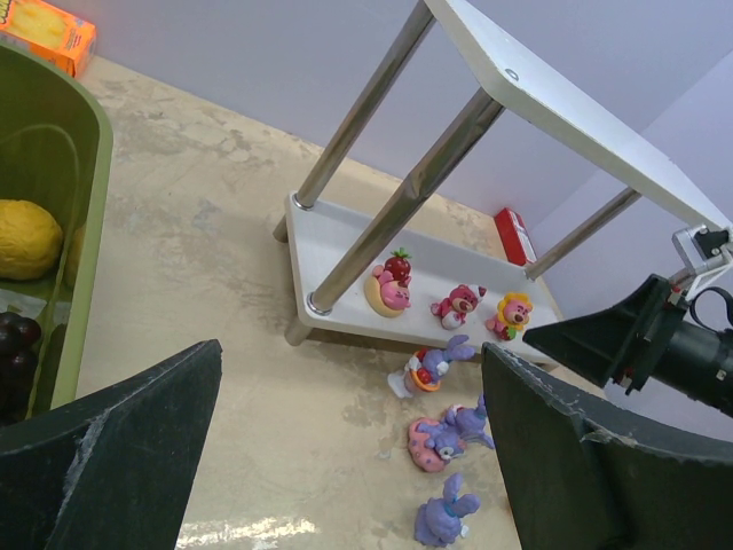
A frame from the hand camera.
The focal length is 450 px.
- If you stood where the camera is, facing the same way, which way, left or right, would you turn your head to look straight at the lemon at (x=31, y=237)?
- left
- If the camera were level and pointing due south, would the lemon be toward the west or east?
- east
